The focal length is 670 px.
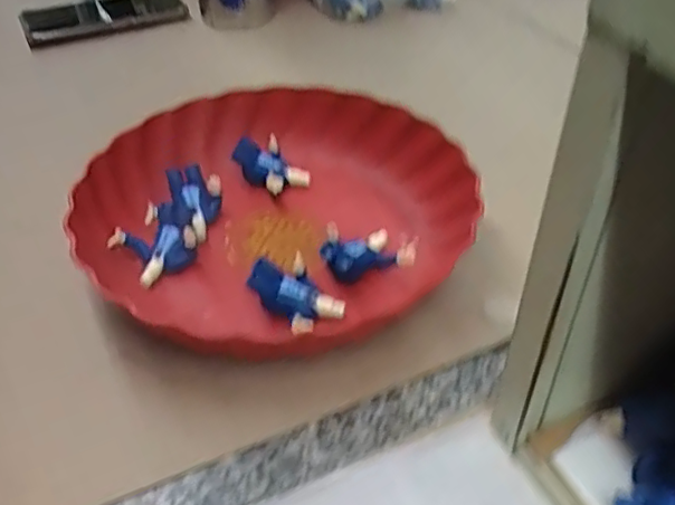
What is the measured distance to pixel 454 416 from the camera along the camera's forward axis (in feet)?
1.131

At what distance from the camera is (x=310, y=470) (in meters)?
0.321

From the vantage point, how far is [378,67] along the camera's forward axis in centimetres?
77.8

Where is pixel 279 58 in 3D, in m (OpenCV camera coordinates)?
(-0.062, -0.210, 0.724)

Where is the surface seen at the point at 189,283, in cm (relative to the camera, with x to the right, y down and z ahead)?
(-9.3, 1.9, 41.9)

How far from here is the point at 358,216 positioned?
46.2cm

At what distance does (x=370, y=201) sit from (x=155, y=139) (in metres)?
0.160

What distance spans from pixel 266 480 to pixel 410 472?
6.9cm

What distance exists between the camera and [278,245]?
43.7 centimetres

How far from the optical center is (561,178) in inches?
9.20

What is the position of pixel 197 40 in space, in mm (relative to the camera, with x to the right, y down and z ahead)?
(-147, -221, 699)

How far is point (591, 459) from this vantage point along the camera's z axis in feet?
1.014

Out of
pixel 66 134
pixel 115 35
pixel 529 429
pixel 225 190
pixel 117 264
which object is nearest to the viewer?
pixel 529 429

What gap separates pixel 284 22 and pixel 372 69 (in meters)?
0.125

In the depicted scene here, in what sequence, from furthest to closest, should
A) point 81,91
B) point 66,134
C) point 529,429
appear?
1. point 66,134
2. point 81,91
3. point 529,429

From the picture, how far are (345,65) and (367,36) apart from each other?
0.042 m

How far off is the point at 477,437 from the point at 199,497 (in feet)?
0.448

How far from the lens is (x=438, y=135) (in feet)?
1.471

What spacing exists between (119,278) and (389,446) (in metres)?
0.193

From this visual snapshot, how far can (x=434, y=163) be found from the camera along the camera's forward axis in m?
0.449

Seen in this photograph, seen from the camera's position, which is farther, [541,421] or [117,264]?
[117,264]

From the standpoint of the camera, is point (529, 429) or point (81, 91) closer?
point (529, 429)
